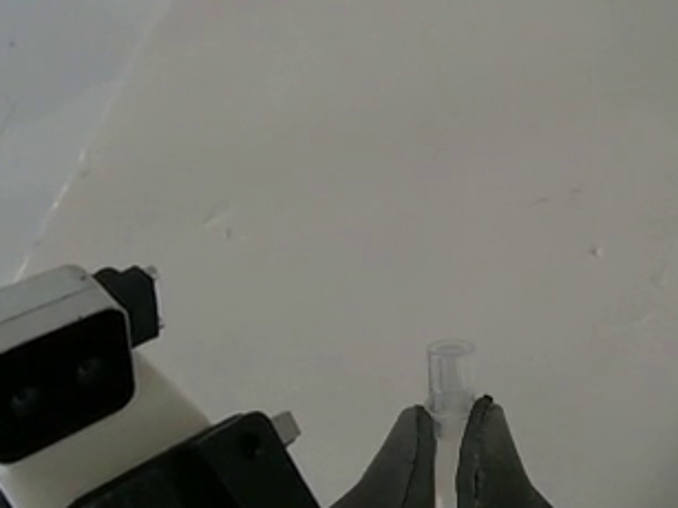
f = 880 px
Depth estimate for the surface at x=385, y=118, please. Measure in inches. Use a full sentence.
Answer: In this image, the depth of the surface at x=385, y=118 is roughly 26.9in.
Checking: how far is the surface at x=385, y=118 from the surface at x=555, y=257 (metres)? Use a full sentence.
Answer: The surface at x=385, y=118 and the surface at x=555, y=257 are 0.172m apart.
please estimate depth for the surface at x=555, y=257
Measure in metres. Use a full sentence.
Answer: The estimated depth of the surface at x=555, y=257 from the camera is 0.681m.
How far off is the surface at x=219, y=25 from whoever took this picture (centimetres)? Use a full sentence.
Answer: The surface at x=219, y=25 has a depth from the camera of 69.0cm.
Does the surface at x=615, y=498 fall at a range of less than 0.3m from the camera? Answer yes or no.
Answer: no
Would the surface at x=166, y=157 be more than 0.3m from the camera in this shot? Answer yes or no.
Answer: yes
